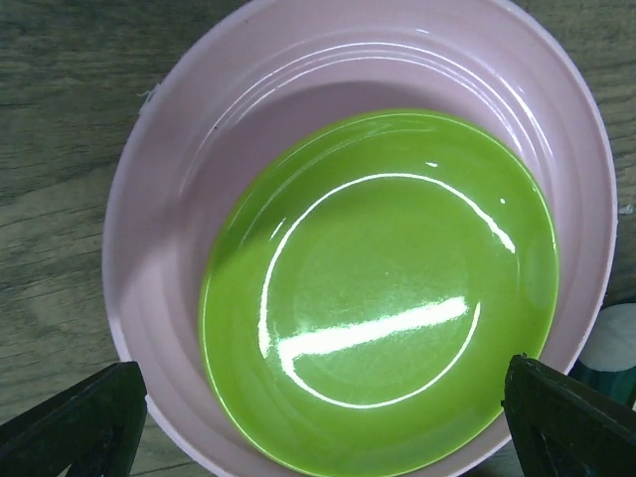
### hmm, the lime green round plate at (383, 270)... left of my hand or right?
right

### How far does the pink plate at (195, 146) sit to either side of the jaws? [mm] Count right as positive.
-43

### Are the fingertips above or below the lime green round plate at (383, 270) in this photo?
below

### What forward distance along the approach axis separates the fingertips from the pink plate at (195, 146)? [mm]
58

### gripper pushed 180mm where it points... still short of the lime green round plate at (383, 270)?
no

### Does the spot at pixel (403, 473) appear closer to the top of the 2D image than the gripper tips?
no

